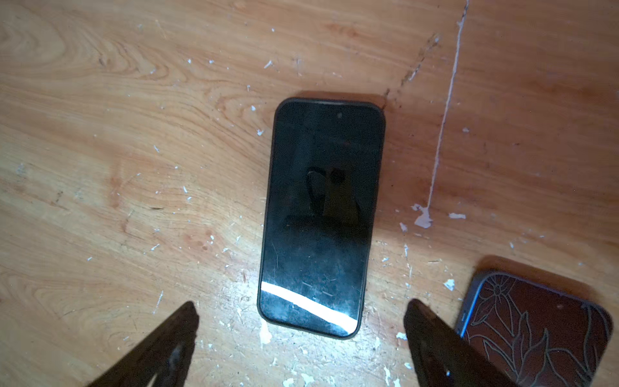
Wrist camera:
If we only count the gripper's forward direction, how far is the phone seen at <327, 134> from the fingertips? (Unit: millimetres)
about 84 millimeters
How far left or right should I steer the arm to line up with the phone seen at <327, 134>? (Unit: millimetres)
15 millimeters to the right
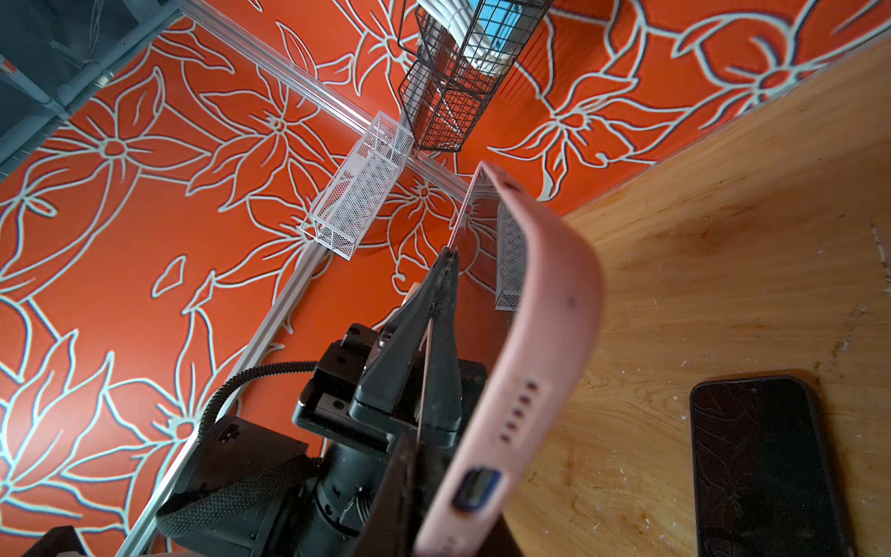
If we only count the gripper's forward direction, how far is the phone seen at <768, 495> from the fingertips? (Unit: millimetres)
about 58 millimeters
How far left or right should I steer the arm to line up with the phone seen at <768, 495>? (Unit: millimetres)
211 millimeters to the right
